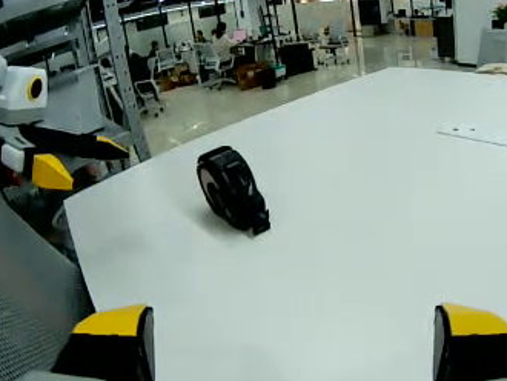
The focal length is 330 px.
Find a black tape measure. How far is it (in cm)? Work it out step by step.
Location: (226, 180)
Opposite edges: (213, 151), (248, 229)
Apparent size = sqrt((248 - 213)^2 + (229 - 151)^2) = 85 px
True size: about 9.8 cm
Depth = focal length * true size / apparent size = 330 * 9.8 / 85 = 38.0 cm
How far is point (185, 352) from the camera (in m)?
0.215
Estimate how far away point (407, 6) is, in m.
5.274
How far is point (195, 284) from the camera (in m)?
0.291
